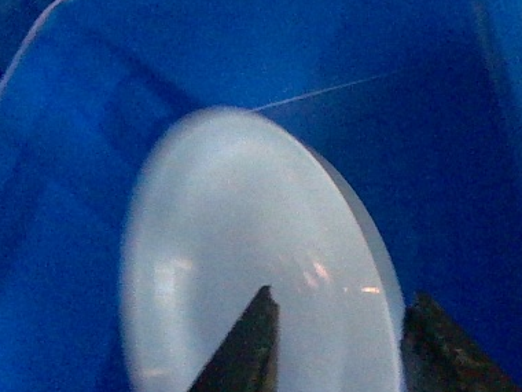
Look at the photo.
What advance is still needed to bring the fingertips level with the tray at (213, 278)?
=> 5.6 in
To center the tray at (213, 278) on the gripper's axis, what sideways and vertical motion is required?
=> left: 2.0 in / down: 4.5 in
